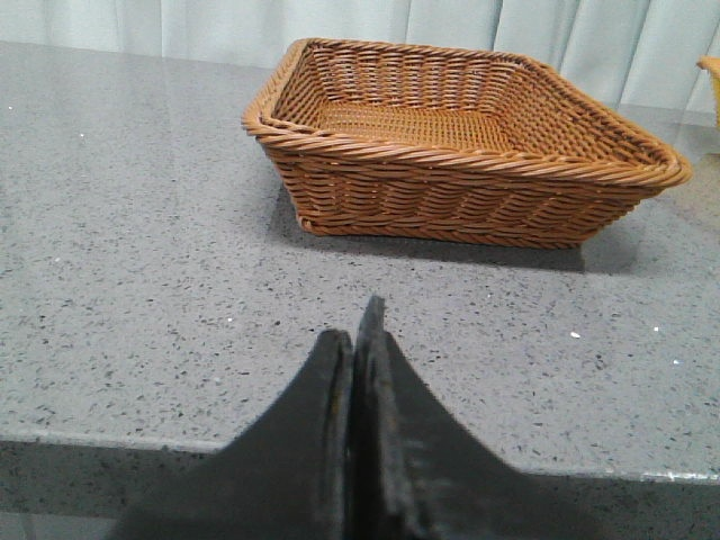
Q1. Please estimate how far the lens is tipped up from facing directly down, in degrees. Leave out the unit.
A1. 60

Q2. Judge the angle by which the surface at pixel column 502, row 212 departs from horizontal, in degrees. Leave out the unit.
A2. 59

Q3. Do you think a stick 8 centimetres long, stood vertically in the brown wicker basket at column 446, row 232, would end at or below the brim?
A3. No.

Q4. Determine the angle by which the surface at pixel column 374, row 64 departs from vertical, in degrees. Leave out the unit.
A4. 15

